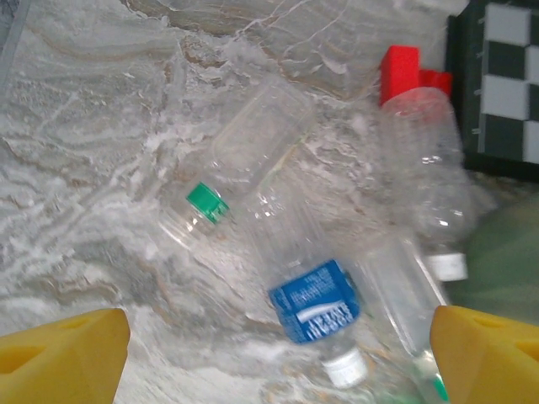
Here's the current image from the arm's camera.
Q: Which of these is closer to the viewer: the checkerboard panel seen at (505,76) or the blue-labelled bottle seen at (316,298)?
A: The blue-labelled bottle is closer.
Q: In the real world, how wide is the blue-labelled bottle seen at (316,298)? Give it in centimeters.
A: Roughly 5.9 cm.
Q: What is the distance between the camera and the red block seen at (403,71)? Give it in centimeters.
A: That's 31.9 cm.
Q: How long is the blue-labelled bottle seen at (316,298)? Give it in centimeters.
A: 16.4 cm or so.
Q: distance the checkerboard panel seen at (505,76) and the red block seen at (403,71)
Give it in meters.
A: Approximately 0.094 m.
